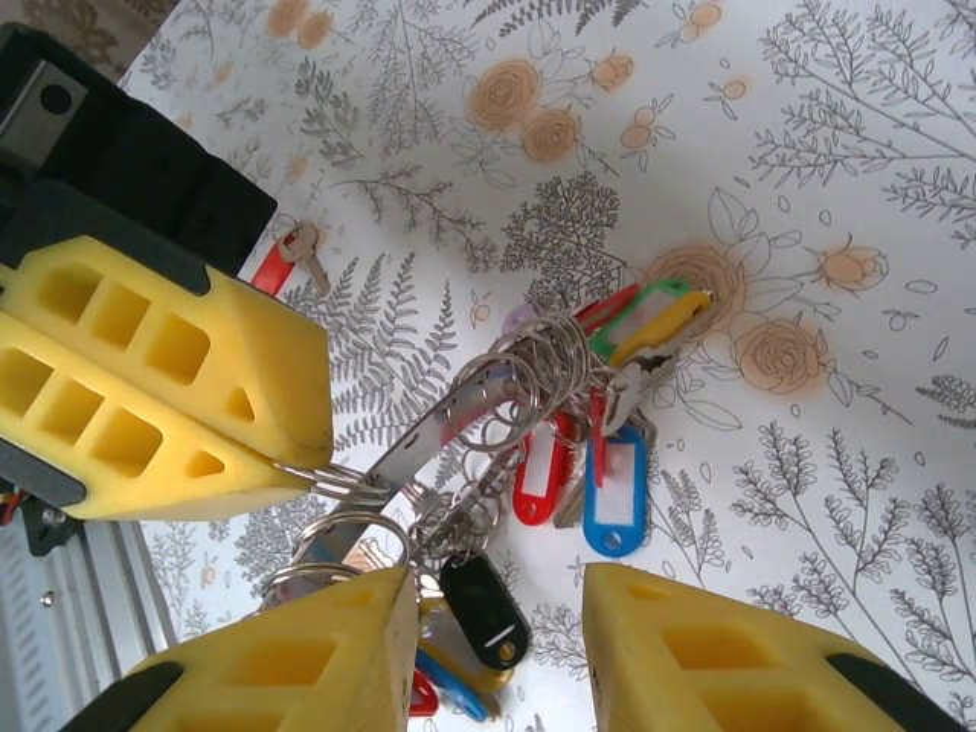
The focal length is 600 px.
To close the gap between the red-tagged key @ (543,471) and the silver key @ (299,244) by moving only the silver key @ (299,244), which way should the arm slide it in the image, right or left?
right
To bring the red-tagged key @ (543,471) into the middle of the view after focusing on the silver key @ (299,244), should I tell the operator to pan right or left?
right
